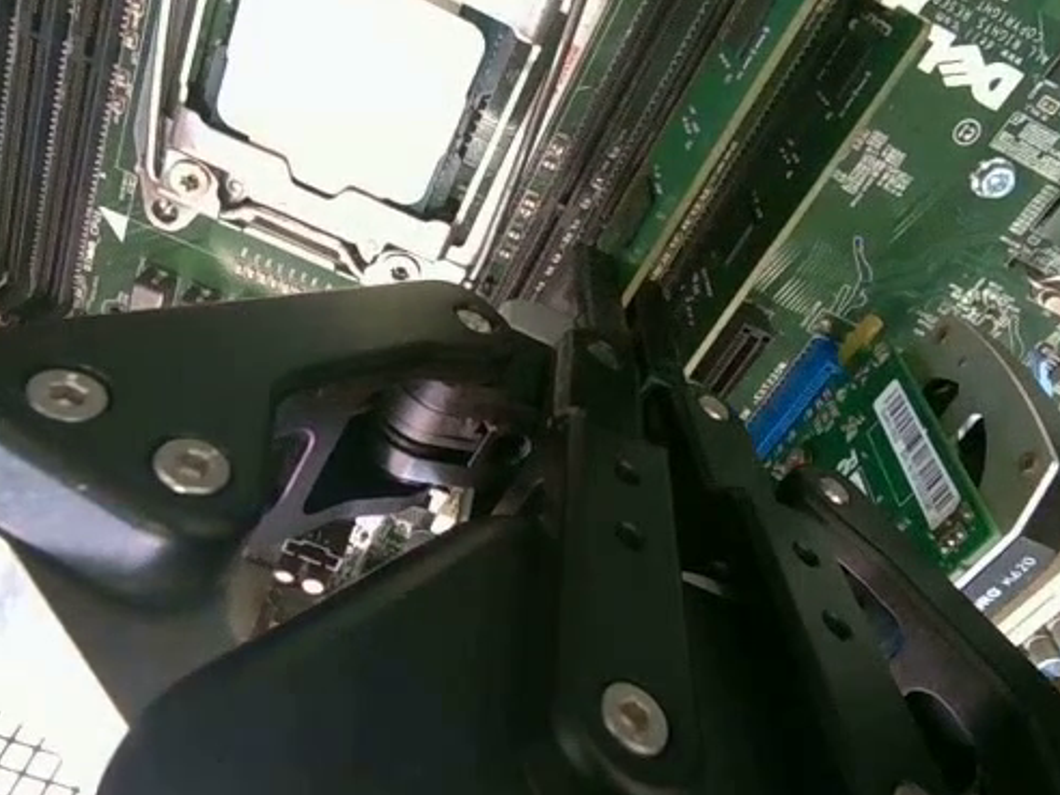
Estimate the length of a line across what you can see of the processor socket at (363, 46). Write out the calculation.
True size ≈ 7.5 cm
Opposite edges: (175, 9), (568, 87)
Apparent size = sqrt((568 - 175)^2 + (87 - 9)^2) = 401 px
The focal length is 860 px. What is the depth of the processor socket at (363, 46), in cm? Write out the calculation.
Distance = focal length * true size / apparent size = 860 * 7.5 / 401 = 16.1 cm
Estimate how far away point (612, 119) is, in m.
0.17
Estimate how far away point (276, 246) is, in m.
0.18
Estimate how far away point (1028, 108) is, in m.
0.16
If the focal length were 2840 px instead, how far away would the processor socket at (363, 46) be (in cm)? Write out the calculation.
Distance = focal length * true size / apparent size = 2840 * 7.5 / 401 = 53.1 cm
